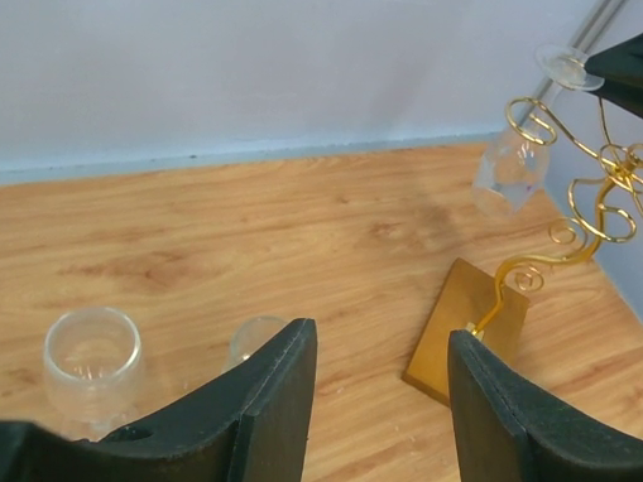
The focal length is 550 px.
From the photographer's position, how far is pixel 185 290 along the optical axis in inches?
24.93

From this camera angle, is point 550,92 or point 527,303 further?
point 550,92

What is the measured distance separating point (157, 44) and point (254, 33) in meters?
0.111

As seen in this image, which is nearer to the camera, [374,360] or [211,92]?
[374,360]

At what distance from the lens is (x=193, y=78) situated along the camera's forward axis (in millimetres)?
680

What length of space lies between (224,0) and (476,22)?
374 millimetres

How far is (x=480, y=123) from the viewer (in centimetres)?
98.9

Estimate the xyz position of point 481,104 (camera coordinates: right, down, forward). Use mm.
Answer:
(283, -240, 944)

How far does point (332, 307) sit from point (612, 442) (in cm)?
60.8

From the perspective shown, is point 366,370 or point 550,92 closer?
point 366,370

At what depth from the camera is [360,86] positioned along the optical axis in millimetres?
796

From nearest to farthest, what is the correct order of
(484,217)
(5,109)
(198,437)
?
(198,437), (5,109), (484,217)

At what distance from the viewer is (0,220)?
62.8cm

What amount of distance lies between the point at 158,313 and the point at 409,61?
49.2cm

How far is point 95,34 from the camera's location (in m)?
0.592

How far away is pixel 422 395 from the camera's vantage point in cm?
62.8

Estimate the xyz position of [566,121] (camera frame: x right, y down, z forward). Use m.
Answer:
(0.446, -0.217, 0.957)

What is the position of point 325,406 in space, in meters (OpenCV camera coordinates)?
(0.005, 0.181, 0.589)

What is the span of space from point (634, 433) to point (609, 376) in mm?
82

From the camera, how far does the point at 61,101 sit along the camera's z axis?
0.637 meters

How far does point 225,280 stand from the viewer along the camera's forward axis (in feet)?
2.150

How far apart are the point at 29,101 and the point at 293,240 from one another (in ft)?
1.071

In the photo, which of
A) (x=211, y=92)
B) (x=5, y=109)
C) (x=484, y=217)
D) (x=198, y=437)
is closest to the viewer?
(x=198, y=437)
